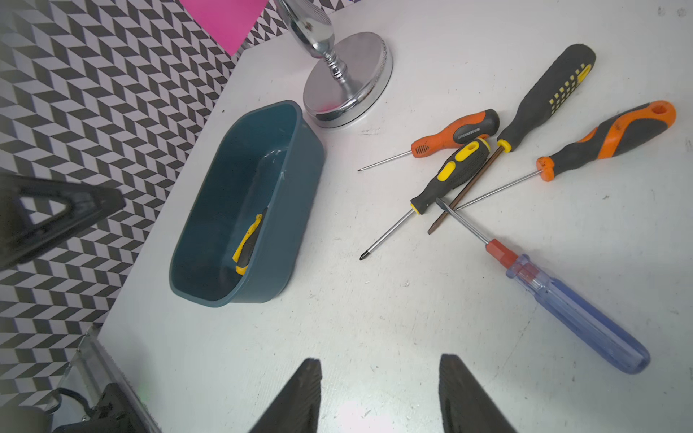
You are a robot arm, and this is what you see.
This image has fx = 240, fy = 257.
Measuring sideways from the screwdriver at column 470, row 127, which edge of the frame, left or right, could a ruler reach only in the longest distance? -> Left
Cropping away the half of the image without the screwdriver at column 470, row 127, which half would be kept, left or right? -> Right
